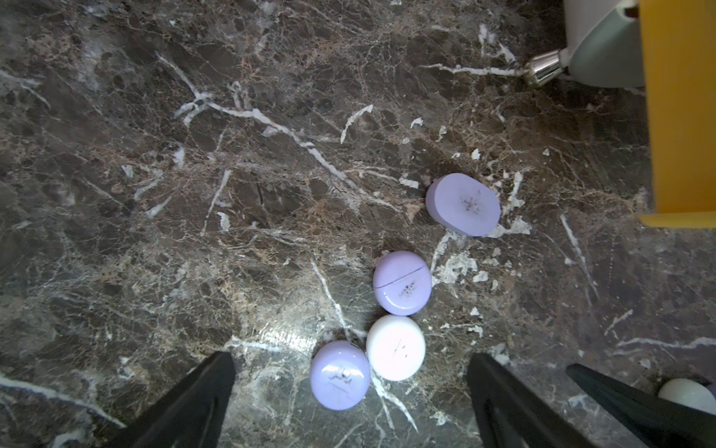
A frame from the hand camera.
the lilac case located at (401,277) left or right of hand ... right
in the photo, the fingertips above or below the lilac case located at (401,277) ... below
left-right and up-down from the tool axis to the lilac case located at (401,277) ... 4.1 cm to the right / 3.8 cm down
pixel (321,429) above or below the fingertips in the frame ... below
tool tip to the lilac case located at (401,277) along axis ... 9.8 cm
